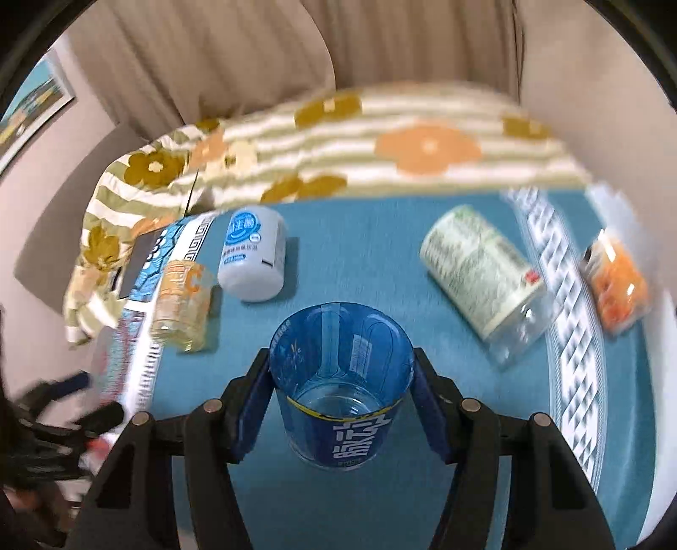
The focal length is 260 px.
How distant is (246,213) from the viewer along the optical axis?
0.745 ft

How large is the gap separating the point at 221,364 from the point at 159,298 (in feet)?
0.294

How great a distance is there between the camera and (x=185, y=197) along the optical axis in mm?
786

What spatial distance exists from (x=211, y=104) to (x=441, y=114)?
118.8cm

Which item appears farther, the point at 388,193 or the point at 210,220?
the point at 388,193

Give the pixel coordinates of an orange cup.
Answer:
(618, 284)

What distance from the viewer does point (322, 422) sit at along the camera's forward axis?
8.6cm

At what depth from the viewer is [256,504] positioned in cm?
15.0

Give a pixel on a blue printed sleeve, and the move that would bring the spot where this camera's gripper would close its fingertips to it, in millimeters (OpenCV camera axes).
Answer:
(341,381), offset (0, 21, 24)

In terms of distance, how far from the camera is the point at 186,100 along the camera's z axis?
0.954 metres

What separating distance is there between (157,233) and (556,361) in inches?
40.21

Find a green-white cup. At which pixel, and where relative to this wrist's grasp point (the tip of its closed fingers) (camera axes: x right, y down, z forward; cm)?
(482, 275), offset (9.1, -4.4, 1.9)

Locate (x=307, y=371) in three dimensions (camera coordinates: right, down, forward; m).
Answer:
(-0.017, 0.046, 0.137)

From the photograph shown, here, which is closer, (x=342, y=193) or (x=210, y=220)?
(x=210, y=220)

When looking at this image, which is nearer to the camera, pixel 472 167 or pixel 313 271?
pixel 313 271

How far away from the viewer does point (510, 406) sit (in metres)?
0.149

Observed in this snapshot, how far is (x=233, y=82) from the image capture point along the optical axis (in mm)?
928

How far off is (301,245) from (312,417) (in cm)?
20.9

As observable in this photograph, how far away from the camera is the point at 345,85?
38.34 inches

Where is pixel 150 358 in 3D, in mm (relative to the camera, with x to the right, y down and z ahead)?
(-231, 86, 249)
